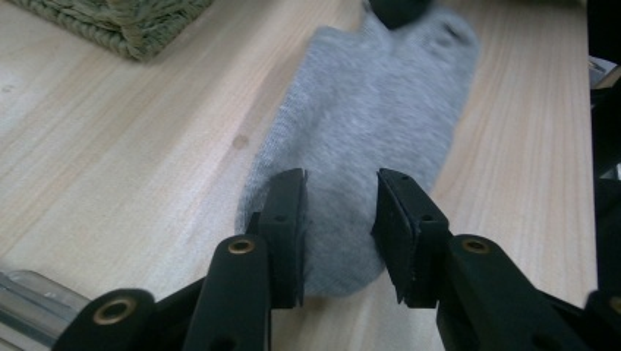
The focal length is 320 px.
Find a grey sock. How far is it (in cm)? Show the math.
Location: (369, 111)
Opposite edges: (281, 106), (434, 178)
Size in pixels = √((434 − 281)² + (178 − 106)²) = 169 px
Actual size ≈ 6.0 cm
Distance = focal length × actual size / size in pixels = 320 × 6.0 / 169 = 11.4 cm
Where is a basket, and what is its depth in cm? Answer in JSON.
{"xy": [132, 25], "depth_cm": 11.2}
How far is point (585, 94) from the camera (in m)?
0.18
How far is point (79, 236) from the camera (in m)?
0.10
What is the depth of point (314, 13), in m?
0.16
